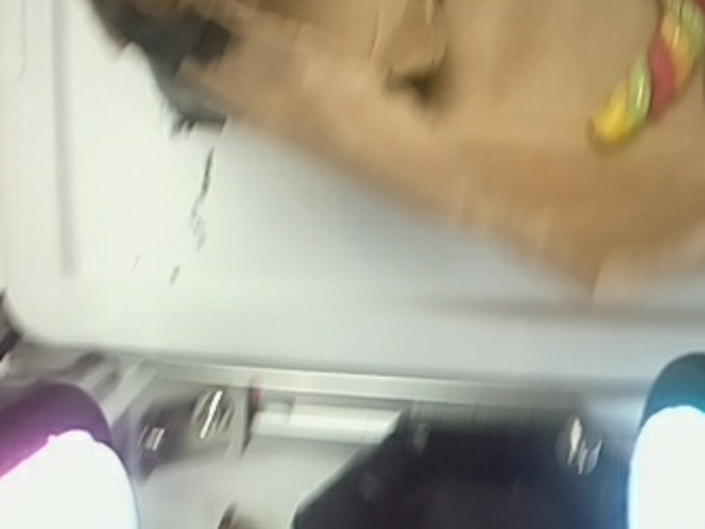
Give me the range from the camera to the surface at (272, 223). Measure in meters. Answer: 0.284
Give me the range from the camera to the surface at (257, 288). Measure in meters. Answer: 0.289
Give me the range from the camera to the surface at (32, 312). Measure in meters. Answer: 0.307
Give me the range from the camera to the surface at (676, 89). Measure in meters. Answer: 0.238
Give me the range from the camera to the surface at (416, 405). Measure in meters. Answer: 0.288
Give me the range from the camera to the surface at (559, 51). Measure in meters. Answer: 0.250
